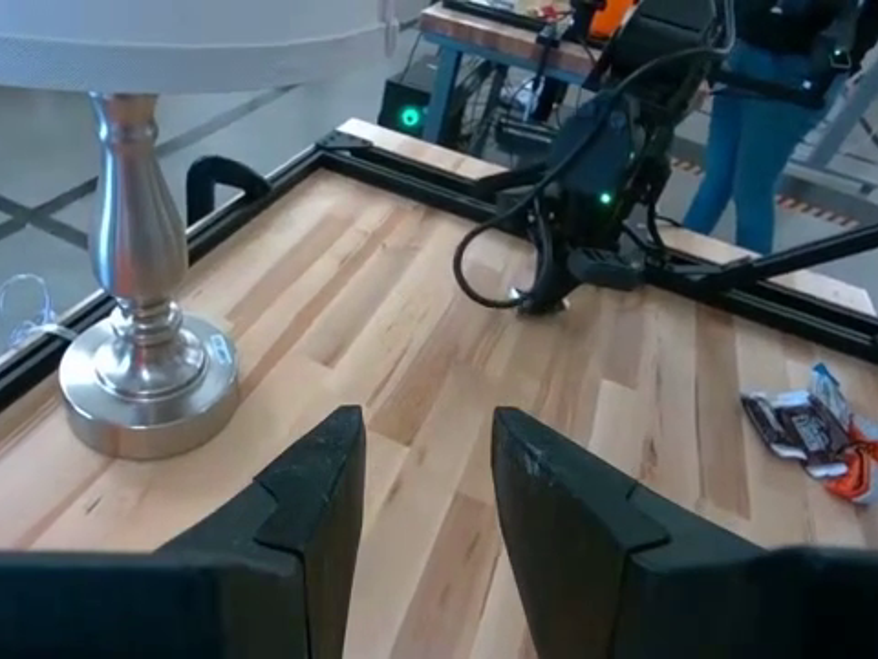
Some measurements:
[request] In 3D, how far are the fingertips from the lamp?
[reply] Distance is 6.8 in.
